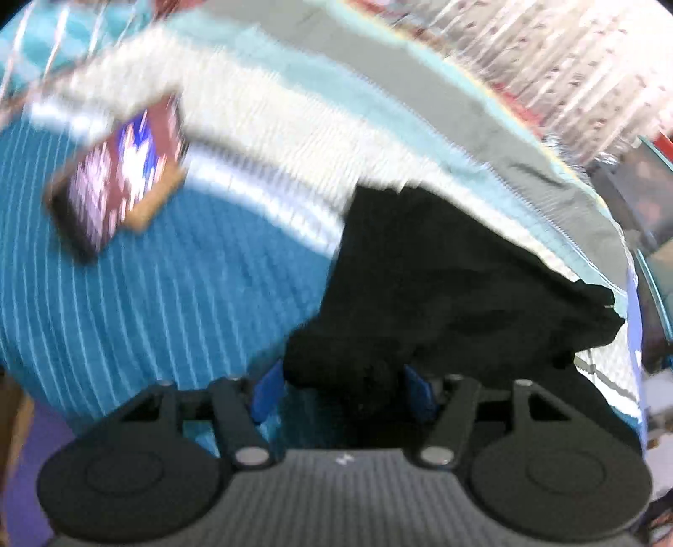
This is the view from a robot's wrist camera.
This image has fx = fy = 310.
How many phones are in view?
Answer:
There is one phone in view.
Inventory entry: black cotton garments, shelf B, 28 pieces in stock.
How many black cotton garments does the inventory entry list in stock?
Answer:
The entry lists 28 pieces in stock.
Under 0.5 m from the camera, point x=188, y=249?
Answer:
Yes
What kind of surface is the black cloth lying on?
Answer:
A bed with a striped cover
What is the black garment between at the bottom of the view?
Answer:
Part of the black garment is between the two fingers of the gripper.
